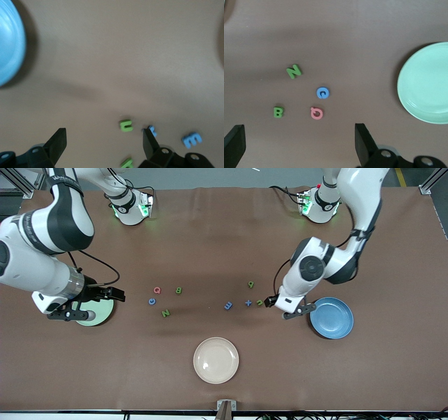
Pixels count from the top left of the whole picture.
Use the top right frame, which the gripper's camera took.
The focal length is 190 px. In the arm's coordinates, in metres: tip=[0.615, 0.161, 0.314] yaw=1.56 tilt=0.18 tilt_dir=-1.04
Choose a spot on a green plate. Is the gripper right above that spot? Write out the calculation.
Green plate: at (436, 83)
Spot straight below the gripper: (325, 57)
Offset right in the image ≈ 0.266 m
Offset up in the image ≈ -0.059 m
Image right, in the arm's axes = (cos(yaw), sin(yaw)) = (cos(1.56), sin(1.56)) = (0.011, 1.000)
Image up, in the arm's axes = (-sin(yaw), cos(yaw)) = (-1.000, 0.011)
Move = offset right · image right + offset up · image up = 0.266 · (0.011, 1.000) + (-0.059) · (-1.000, 0.011) = (0.062, 0.265) m
New position = tip + move = (0.615, 0.161) + (0.062, 0.265) = (0.677, 0.426) m
Distance to move = √(0.062² + 0.265²) = 0.272 m
Lined up (within 0.02 m)? 0.272 ≥ 0.02, so no
